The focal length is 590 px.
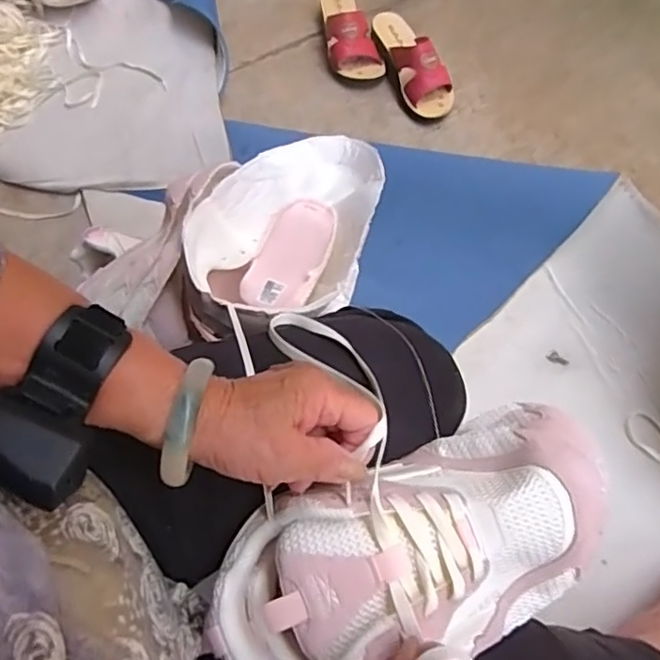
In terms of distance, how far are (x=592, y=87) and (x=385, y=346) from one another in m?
0.816

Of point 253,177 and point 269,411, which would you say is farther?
point 253,177

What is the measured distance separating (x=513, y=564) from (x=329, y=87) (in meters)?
0.847

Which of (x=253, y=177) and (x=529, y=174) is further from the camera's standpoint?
(x=529, y=174)

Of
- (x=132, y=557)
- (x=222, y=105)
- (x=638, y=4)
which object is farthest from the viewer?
(x=638, y=4)

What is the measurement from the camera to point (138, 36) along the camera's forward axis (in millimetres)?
976

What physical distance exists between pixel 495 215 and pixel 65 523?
70.8 centimetres

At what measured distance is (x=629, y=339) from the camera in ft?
2.598

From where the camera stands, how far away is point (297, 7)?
3.479 ft

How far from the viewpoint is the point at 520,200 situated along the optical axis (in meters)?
0.832

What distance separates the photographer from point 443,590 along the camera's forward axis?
0.340 meters

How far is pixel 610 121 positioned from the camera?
967mm

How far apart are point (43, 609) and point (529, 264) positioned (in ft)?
2.485

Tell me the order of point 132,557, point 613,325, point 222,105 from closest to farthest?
1. point 132,557
2. point 613,325
3. point 222,105

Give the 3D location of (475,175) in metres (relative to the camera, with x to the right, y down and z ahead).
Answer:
(0.210, -0.230, 0.849)

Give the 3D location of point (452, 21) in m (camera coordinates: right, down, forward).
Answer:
(0.225, -0.577, 1.051)

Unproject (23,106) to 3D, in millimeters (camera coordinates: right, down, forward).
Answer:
(-523, -384, 947)

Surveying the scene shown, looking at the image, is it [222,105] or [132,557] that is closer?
[132,557]

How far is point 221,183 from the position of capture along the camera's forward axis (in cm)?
53.4

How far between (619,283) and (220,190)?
0.567 meters

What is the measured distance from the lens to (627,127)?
96.4 centimetres

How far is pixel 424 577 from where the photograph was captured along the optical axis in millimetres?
341

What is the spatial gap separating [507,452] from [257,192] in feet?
1.088
